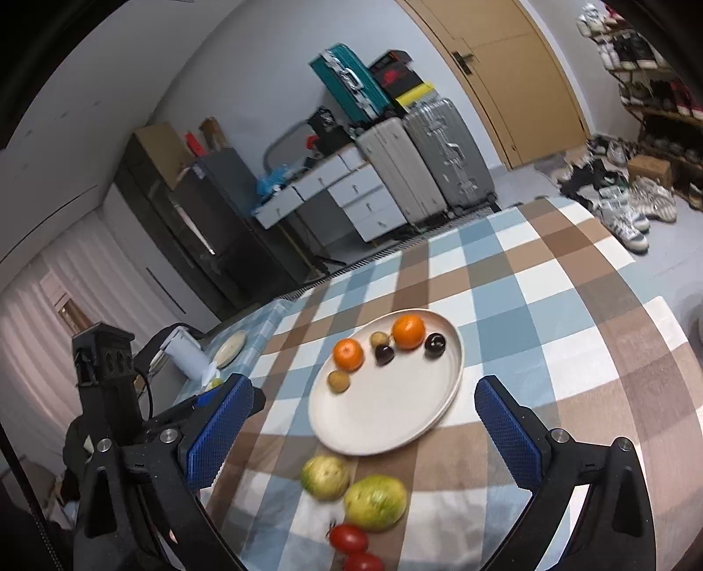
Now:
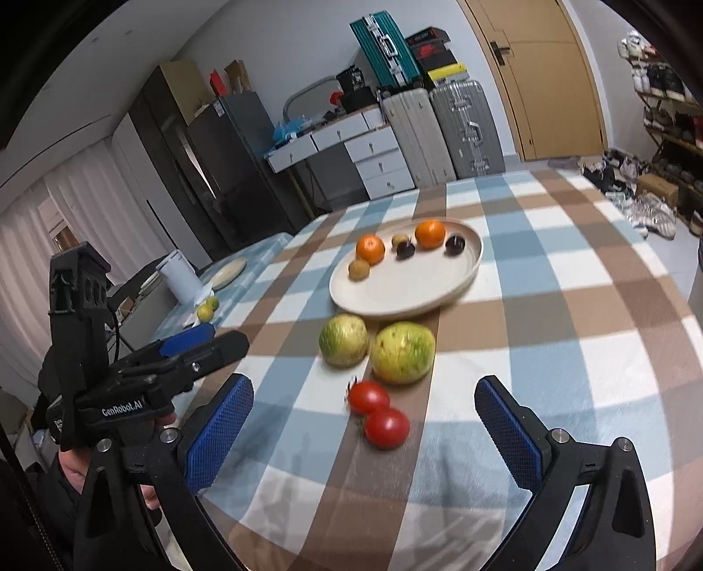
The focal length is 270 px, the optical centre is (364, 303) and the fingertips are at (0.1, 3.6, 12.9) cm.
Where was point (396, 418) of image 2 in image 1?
[369, 562]
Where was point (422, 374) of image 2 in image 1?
[393, 522]
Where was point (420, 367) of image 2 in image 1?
[389, 521]
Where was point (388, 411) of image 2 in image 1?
[363, 556]
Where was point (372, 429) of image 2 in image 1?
[349, 570]
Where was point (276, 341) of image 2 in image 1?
[270, 456]
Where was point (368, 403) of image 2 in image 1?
[347, 545]
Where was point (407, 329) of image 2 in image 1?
[374, 488]
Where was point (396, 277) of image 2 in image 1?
[376, 390]
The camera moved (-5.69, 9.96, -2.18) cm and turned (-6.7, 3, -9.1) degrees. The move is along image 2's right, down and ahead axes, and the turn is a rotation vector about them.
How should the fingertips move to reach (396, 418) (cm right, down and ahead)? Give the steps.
In image 1: (369, 562)
Lens distortion: too large to triangulate
Estimated depth ~ 17.6 cm
Right of the camera ~ 2.2 cm
Down from the camera ~ 8.1 cm
Offset = (right, down, depth) - fingertips = (2.2, 8.1, 17.6) - (0.1, 3.6, 12.9) = (2.1, 4.5, 4.7) cm
Would the fingertips close on that exact spot? no
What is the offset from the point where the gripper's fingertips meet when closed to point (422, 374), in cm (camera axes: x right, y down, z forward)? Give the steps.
In image 1: (393, 522)
Lens distortion: too large to triangulate
Estimated depth ~ 20.4 cm
Right of the camera ~ 4.6 cm
Down from the camera ~ 5.6 cm
Offset = (right, down, depth) - fingertips = (4.6, 5.6, 20.4) - (0.1, 3.6, 12.9) = (4.5, 2.0, 7.5) cm
Would the fingertips close on that exact spot? no
